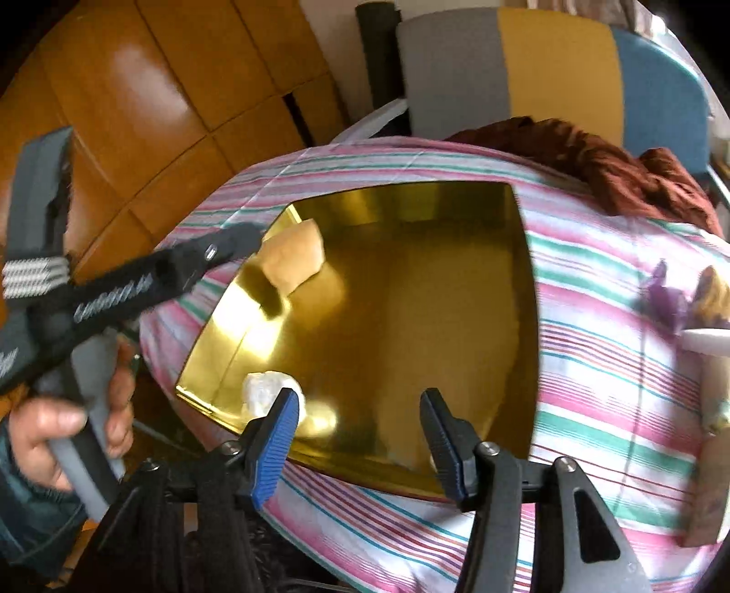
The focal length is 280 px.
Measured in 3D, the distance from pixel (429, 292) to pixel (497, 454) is 19.4cm.
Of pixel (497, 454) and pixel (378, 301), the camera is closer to pixel (497, 454).
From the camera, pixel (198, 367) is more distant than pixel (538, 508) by 17.7cm.
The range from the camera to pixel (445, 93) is 68.1cm.
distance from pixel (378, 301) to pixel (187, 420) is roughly 24.7cm
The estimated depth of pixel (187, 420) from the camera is 25.6cm.
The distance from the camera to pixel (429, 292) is 25.0cm.
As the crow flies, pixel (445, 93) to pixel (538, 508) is 105.0cm.
